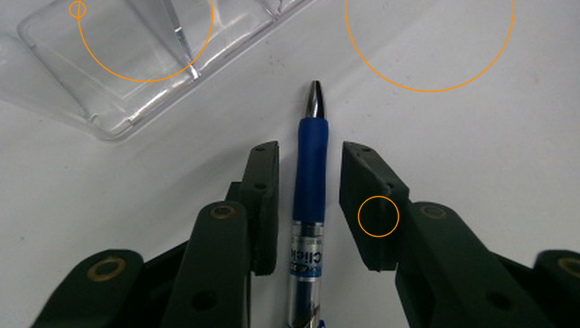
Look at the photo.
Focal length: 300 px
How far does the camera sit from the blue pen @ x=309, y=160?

about 10.8 centimeters

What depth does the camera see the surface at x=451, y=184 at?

about 12.5 centimeters

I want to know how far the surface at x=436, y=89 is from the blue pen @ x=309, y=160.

about 6.8 centimeters

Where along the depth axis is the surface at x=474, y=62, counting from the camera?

about 13.3 centimeters

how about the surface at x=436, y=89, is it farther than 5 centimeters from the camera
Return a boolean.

true

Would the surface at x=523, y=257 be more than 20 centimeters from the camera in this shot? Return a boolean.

false

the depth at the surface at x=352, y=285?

about 11.5 centimeters

